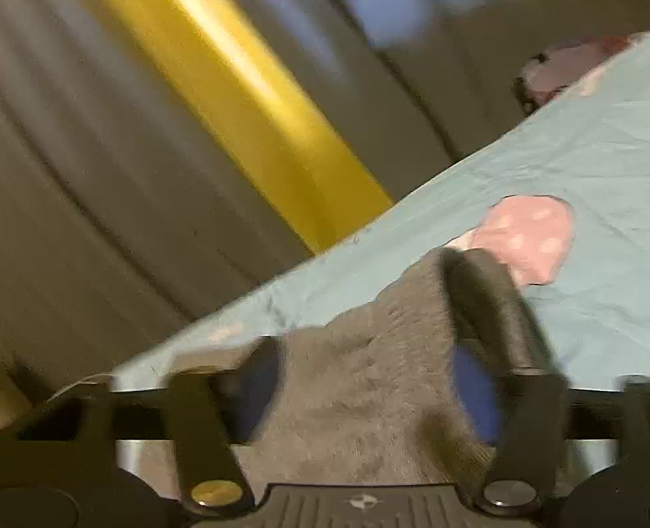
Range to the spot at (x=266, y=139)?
Around 123.0 centimeters
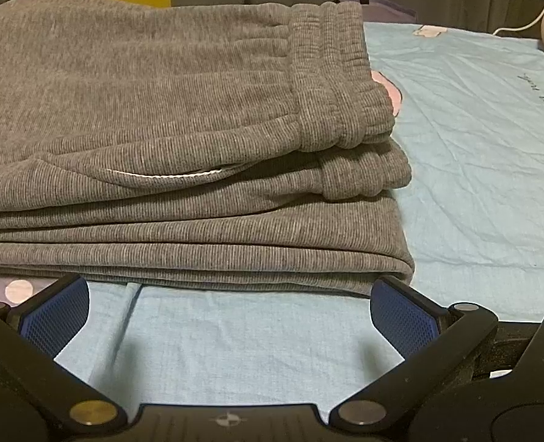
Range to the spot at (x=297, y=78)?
Around 23.4 centimeters
